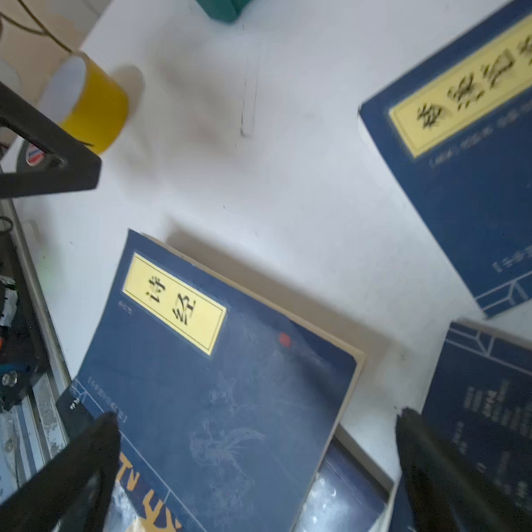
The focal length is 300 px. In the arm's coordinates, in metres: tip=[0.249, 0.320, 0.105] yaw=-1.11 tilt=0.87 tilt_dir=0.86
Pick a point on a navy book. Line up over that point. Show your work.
Navy book: at (520, 131)
Where the gripper would land: (308, 406)
Offset right in the image ≈ 0.118 m
Offset up in the image ≈ 0.130 m
Image right, in the arm's axes = (cos(yaw), sin(yaw)) = (cos(-1.11), sin(-1.11)) = (0.445, -0.896)
Image up, in the arm's axes = (-sin(yaw), cos(yaw)) = (0.896, 0.445)
Move = offset right * image right + offset up * image up = 0.118 * (0.445, -0.896) + 0.130 * (0.896, 0.445) = (0.169, -0.048) m
Goal = tip + move = (0.249, 0.320) + (0.169, -0.048) = (0.418, 0.272) m
Distance to move = sqrt(0.169^2 + (-0.048)^2) = 0.176 m
Lined up to begin with (within 0.02 m)? 0.176 >= 0.02, so no
